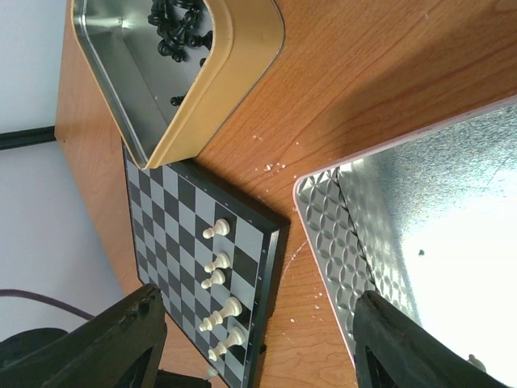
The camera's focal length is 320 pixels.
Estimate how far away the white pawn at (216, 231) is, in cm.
29.3
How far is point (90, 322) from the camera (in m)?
0.065
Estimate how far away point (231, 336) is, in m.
0.331
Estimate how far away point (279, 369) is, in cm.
33.5
